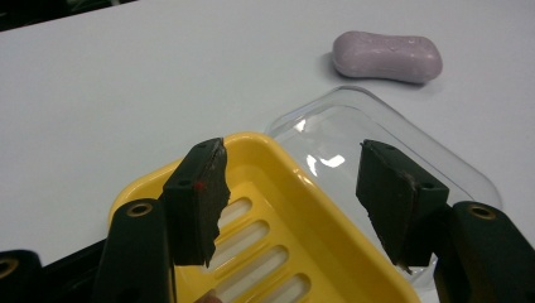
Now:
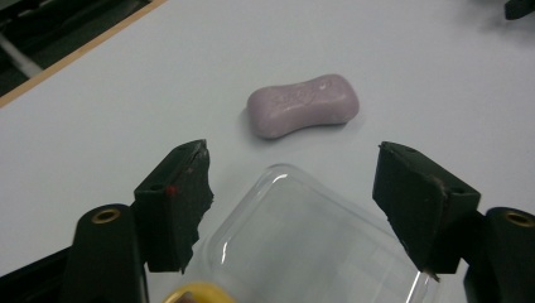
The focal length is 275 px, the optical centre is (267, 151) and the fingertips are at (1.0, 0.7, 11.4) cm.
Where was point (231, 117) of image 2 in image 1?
[314, 56]
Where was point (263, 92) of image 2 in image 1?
[353, 33]
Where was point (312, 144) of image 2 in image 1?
[385, 92]
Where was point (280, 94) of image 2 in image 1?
[370, 37]
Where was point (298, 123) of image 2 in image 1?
[379, 65]
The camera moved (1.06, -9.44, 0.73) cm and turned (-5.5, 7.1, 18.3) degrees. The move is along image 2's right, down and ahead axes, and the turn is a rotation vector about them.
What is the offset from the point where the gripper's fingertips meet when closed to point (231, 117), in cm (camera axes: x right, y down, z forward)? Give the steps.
Match in image 1: (314, 56)
Lens distortion: small
Without the rotation = (314, 56) rotated by (5.5, -7.1, -18.3) degrees = (244, 21)
Shift in y = 21 - 117 = -96 px
Pixels from centre = 21 - 151 = -130 px
Depth = (focal length × move down - pixels from centre × move ahead) / shift = (275 × (-9.44) - (-130) × 0.73) / (-96) = (-2596 - (-94.9)) / (-96) = -2501.1 / (-96) = 26.1 cm
Right of the camera = (x - centre x) × depth / focal length = (231 - 267) × 26.1 / 275 = -3.4 cm
Down from the camera = (y - centre y) × depth / focal length = (117 - 151) × 26.1 / 275 = -3.2 cm
From the fingertips = (right, down, depth) - fingertips = (-3.4, -3.2, 26.1) - (1.0, 0.7, 11.4) = (-4.4, -3.9, 14.7) cm
Between the fingers? no
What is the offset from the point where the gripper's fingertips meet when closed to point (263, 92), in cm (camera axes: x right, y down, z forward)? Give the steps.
Match in image 1: (353, 33)
Lens distortion: small
Without the rotation = (353, 33) rotated by (5.5, -7.1, -18.3) degrees = (274, -13)
Shift in y = -13 - 92 = -105 px
Pixels from centre = -13 - 151 = -164 px
Depth = (focal length × move down - pixels from centre × move ahead) / shift = (275 × (-9.44) - (-164) × 0.73) / (-105) = (-2596 - (-119.72)) / (-105) = -2476.28 / (-105) = 23.6 cm
Right of the camera = (x - centre x) × depth / focal length = (263 - 267) × 23.6 / 275 = -0.3 cm
Down from the camera = (y - centre y) × depth / focal length = (92 - 151) × 23.6 / 275 = -5.1 cm
From the fingertips = (right, down, depth) - fingertips = (-0.3, -5.1, 23.6) - (1.0, 0.7, 11.4) = (-1.3, -5.8, 12.2) cm
Between the fingers? no
